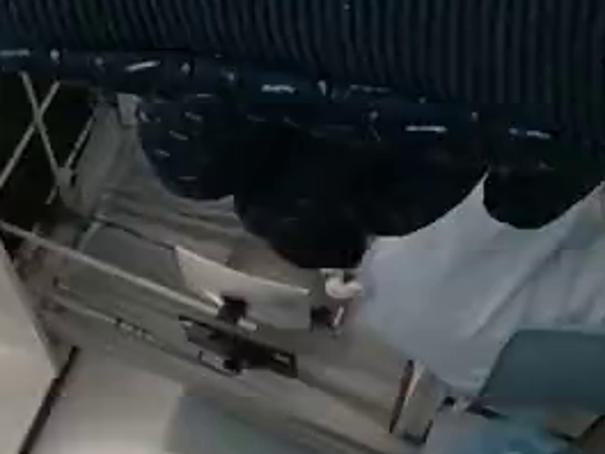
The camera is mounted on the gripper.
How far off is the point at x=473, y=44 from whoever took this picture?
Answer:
It's 92 millimeters away.
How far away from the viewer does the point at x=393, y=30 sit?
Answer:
93 millimeters or so.
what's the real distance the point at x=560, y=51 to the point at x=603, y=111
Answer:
Roughly 7 millimeters.
